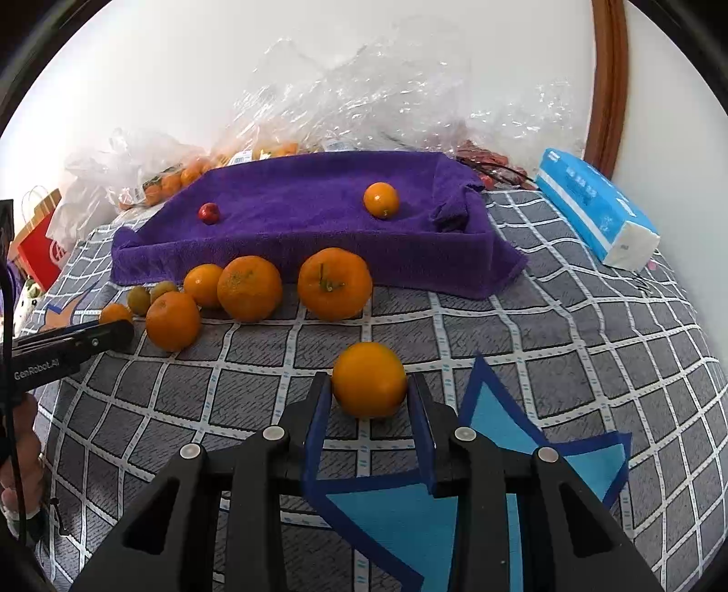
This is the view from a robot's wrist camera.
the blue-and-white tissue pack seen at (596, 210) distance to camera: 19.0 centimeters
sensor-to-surface at (360, 308) distance: 15.9 centimeters
lens-to-surface at (493, 381) distance: 13.2 centimeters
camera depth of the surface at (518, 165): 32.7 centimeters
camera-to-surface at (289, 207) distance: 27.1 centimeters
camera depth of the surface at (279, 375): 14.3 centimeters
